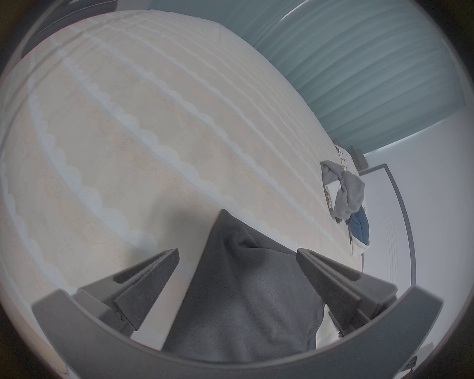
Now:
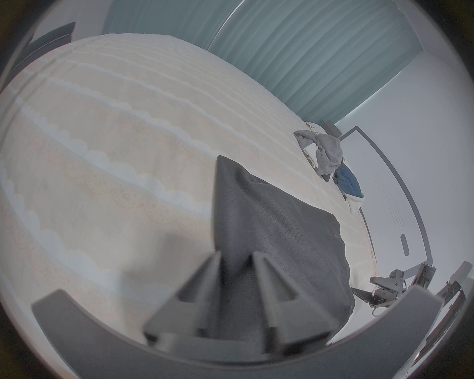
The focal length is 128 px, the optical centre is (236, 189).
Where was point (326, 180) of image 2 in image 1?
[338, 221]
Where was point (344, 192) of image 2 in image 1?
[351, 233]
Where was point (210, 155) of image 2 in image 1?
[216, 203]
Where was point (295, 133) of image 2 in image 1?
[322, 163]
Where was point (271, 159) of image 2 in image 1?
[286, 204]
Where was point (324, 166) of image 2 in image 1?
[340, 210]
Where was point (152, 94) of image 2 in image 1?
[169, 105]
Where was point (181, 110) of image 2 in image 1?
[198, 133]
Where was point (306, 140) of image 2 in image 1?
[331, 174]
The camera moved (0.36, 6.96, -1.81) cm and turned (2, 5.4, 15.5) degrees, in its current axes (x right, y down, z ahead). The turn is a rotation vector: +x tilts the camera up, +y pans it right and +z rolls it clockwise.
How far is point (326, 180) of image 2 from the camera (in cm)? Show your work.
Match in image 1: (338, 221)
Lens distortion: too large to triangulate
Depth by eye ≈ 43.5 cm
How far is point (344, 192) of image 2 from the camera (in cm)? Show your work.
Match in image 1: (351, 233)
Lens distortion: too large to triangulate
Depth by eye ≈ 55.7 cm
